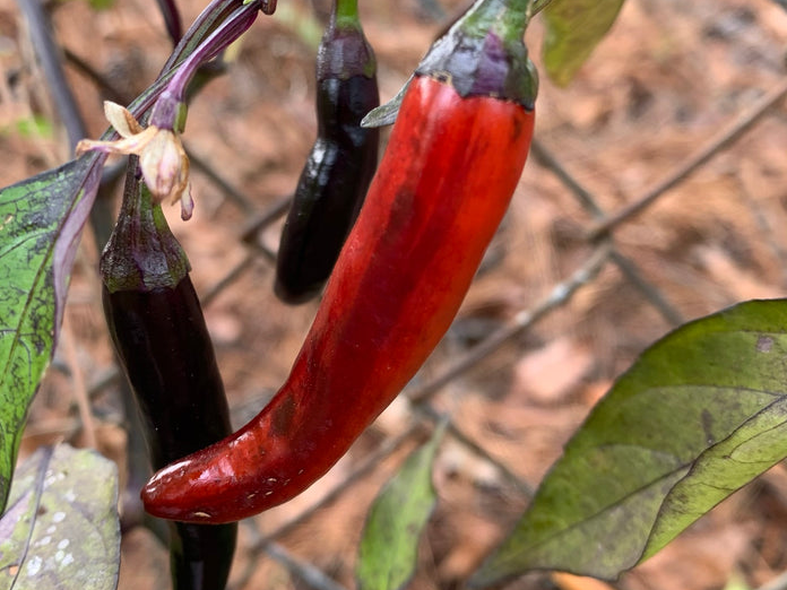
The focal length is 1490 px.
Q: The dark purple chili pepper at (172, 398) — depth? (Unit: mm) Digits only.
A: 229
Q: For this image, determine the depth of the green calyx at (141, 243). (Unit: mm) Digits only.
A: 212
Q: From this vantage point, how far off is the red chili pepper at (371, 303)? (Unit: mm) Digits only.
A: 202
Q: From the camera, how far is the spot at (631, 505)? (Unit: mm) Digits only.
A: 228
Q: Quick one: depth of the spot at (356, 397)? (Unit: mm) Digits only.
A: 211
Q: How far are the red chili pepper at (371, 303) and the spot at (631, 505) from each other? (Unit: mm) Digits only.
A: 58
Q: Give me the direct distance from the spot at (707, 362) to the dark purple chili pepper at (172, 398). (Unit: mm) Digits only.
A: 81
